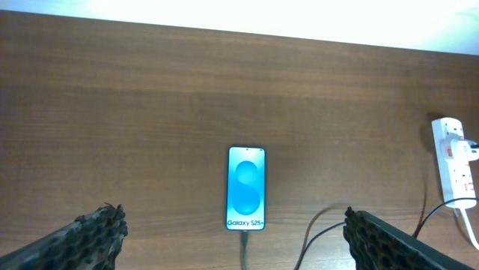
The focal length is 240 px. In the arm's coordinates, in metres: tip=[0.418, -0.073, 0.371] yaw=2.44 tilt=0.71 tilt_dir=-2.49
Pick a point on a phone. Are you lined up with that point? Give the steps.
Phone: at (247, 157)
Going straight down, the gripper lands at: (202, 199)
Offset right in the image ≈ 0.085 m
Offset up in the image ≈ 0.080 m
Image right, in the arm's axes = (cos(yaw), sin(yaw)) = (cos(2.44), sin(2.44)) = (-0.764, 0.645)
Image up, in the arm's axes = (-sin(yaw), cos(yaw)) = (-0.645, -0.764)
Move = offset right × image right + offset up × image up = 0.085 × (-0.764, 0.645) + 0.080 × (-0.645, -0.764) = (-0.117, -0.006) m
Target = tip + move = (0.418, -0.073) + (-0.117, -0.006) = (0.301, -0.079) m
Length of the move = √((-0.117)² + (-0.006)²) = 0.117 m
Lined up (within 0.02 m)? 0.117 ≥ 0.02, so no
